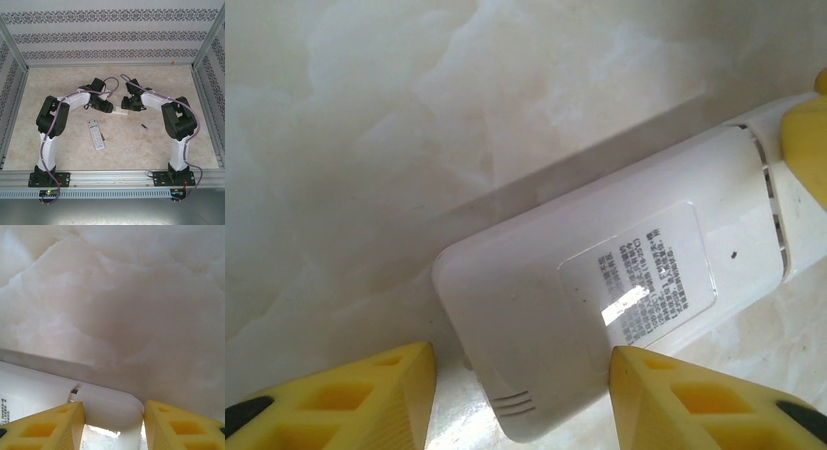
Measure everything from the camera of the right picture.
Prompt: Is pixel (x=677, y=107) nearer to the camera than the white remote located at (x=601, y=281), or the other way round?
Response: That's the white remote located at (x=601, y=281).

Prompt: I'm trying to tell which is farther from the camera, pixel (x=296, y=213) or pixel (x=602, y=115).
Response: Pixel (x=602, y=115) sits farther back.

Prompt: Check which of pixel (x=770, y=120) and pixel (x=258, y=435) is farther from the camera.
Response: That would be pixel (x=770, y=120).

